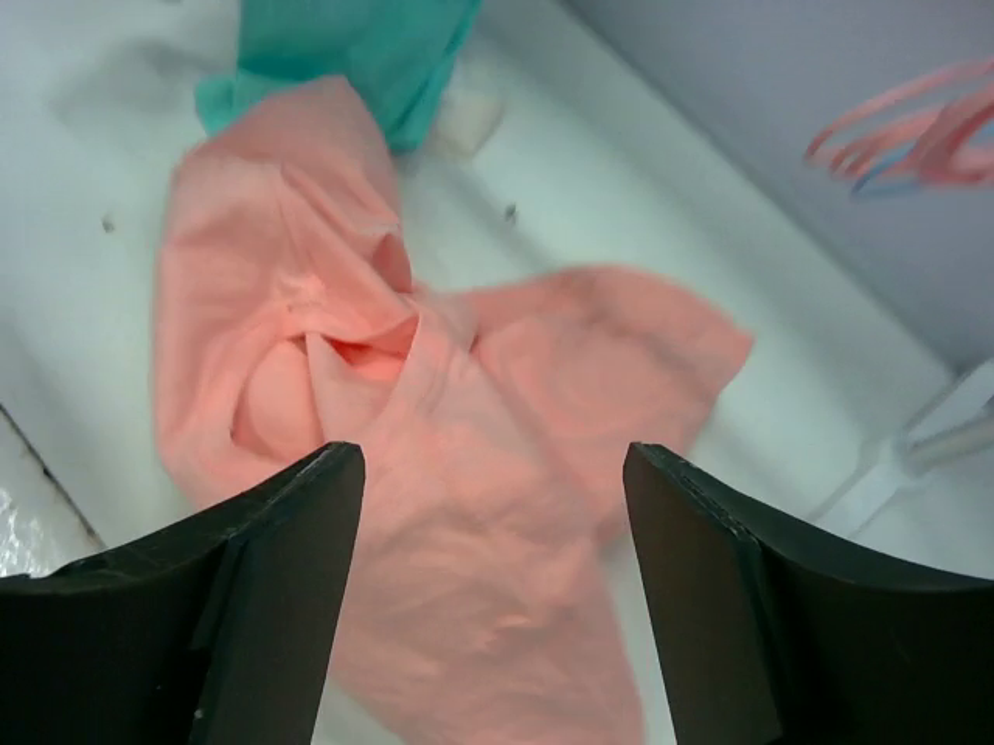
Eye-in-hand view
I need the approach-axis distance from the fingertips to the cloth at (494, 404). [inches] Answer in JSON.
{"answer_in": 7.5}
